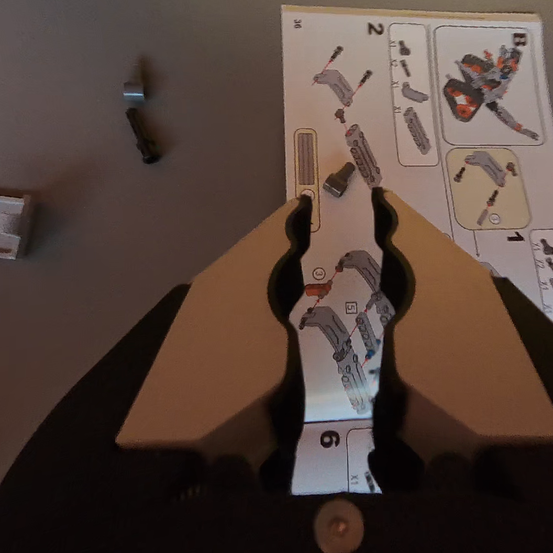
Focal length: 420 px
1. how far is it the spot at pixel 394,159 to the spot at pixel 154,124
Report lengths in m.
0.103 meters.
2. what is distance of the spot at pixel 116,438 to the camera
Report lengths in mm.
72 millimeters.
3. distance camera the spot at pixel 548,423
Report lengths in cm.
6.2 centimeters.
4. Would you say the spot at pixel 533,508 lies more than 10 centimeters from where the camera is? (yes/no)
No.
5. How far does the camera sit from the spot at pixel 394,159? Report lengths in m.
0.173 meters.
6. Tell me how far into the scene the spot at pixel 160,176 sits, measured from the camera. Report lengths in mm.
184 millimeters.
